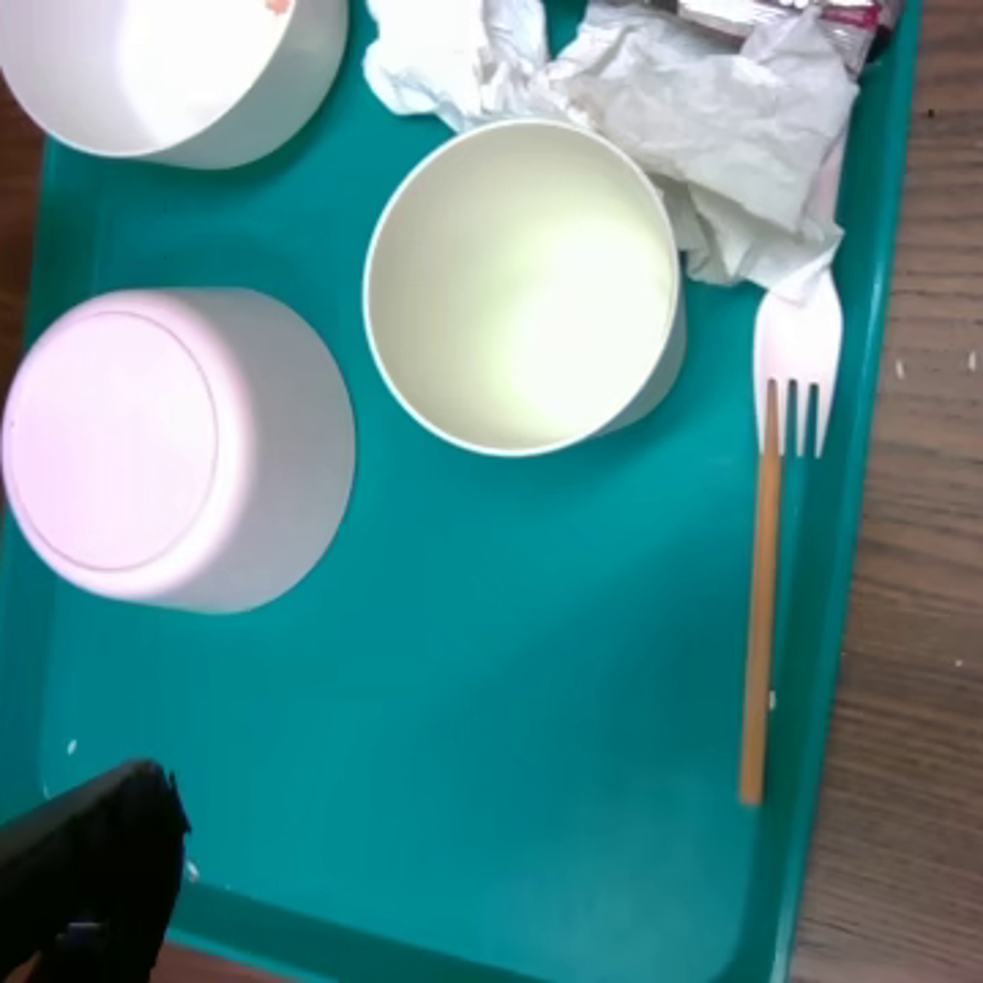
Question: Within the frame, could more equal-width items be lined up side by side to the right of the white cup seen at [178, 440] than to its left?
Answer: yes

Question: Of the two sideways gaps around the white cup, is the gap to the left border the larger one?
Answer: no

